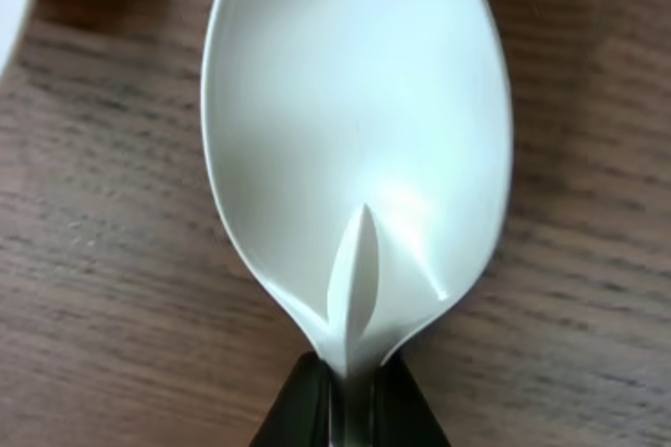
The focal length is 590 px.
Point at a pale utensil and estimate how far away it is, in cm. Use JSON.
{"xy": [353, 104], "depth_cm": 7.3}
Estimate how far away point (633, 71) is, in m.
0.073
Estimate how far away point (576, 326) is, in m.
0.087
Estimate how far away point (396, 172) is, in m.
0.076
